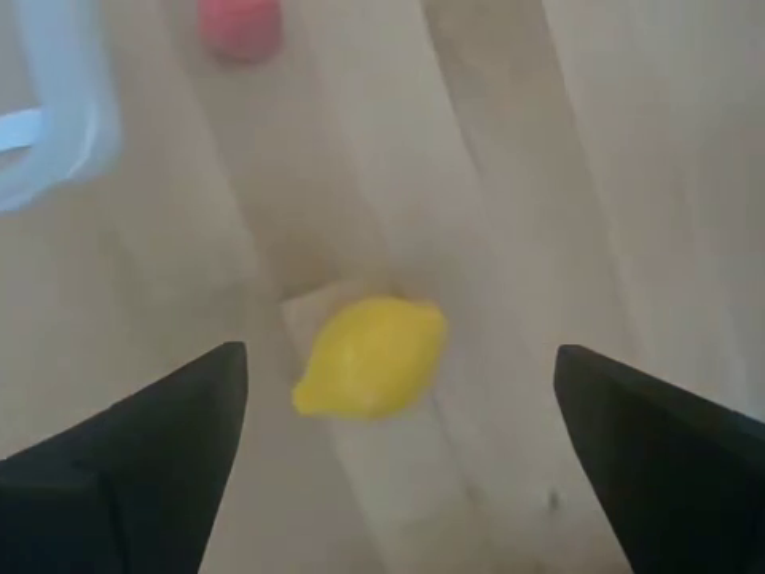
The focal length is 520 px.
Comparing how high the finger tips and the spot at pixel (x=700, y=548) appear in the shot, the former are higher.
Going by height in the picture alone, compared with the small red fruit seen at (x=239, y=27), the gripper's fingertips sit lower.
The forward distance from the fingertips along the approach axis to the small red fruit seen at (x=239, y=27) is 10.8 cm.
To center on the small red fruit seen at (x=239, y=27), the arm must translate left.
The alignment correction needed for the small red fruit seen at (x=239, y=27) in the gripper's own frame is 5.4 cm left and 7.7 cm up.
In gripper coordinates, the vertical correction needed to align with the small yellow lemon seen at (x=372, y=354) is 2.8 cm down.
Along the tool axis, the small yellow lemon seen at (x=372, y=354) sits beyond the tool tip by 5.9 cm.
